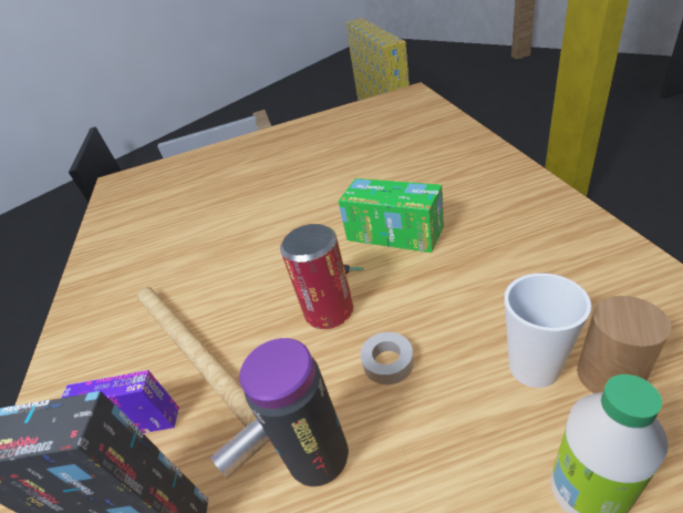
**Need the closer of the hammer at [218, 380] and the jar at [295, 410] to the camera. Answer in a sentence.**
The hammer at [218, 380] and the jar at [295, 410] differ in depth, and the closer of them is the jar.

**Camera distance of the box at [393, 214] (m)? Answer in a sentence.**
The box at [393, 214] lies at roughly 0.598 m from the camera.

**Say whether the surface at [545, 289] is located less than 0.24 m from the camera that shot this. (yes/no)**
No.

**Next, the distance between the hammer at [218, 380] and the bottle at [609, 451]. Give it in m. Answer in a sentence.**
The distance from the hammer at [218, 380] to the bottle at [609, 451] is 0.373 m.

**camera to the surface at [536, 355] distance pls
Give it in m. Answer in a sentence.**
The camera sees the surface at [536, 355] at a depth of 0.391 m.

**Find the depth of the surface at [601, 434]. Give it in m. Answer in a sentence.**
Measured from the camera, the surface at [601, 434] is 0.275 m away.

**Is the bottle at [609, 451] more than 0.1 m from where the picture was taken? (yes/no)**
Yes.

